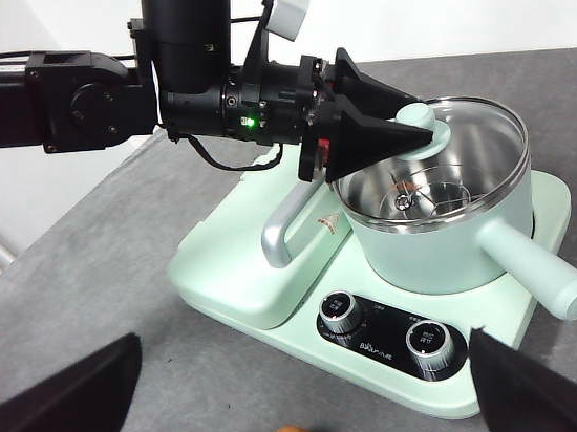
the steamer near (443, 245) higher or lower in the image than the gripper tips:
higher
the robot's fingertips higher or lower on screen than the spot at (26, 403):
higher
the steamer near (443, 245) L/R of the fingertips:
right
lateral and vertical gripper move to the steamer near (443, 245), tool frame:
right: 4.1 inches / down: 2.6 inches
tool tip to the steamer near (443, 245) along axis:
8.8 inches
